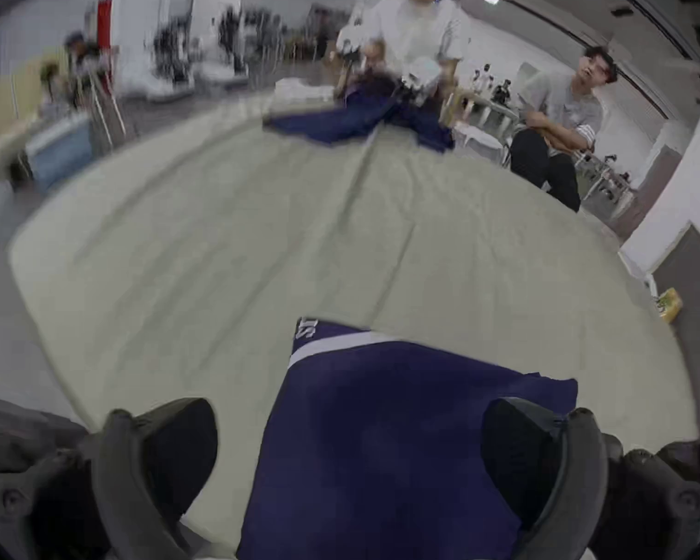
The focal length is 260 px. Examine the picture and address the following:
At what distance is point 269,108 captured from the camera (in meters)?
0.724

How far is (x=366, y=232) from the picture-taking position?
0.385m

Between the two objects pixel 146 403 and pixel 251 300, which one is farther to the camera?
pixel 251 300

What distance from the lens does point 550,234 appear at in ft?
1.785

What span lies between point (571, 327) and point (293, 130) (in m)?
0.735

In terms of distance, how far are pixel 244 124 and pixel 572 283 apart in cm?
89.1

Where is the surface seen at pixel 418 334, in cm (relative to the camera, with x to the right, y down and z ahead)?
(7.9, 6.2, 29.1)

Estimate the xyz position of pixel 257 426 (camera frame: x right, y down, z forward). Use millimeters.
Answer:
(-82, 129, 199)

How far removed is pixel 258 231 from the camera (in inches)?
13.64

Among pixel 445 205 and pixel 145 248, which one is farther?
pixel 445 205

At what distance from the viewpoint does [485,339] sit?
301mm

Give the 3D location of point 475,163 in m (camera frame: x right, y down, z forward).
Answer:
(0.406, -0.376, 0.733)

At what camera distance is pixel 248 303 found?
0.275 meters

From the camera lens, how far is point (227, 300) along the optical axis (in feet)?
0.894

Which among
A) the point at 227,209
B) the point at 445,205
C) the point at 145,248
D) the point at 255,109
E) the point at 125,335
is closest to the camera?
the point at 125,335

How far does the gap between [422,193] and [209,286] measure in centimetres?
42.1

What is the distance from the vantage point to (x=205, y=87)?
7.943ft

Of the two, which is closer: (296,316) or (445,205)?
(296,316)

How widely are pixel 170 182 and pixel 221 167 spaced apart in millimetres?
103

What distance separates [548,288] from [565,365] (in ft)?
0.521

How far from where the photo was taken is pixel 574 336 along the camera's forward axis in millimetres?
332

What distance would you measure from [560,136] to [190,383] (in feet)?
5.538

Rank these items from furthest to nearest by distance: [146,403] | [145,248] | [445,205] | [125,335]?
1. [445,205]
2. [145,248]
3. [125,335]
4. [146,403]
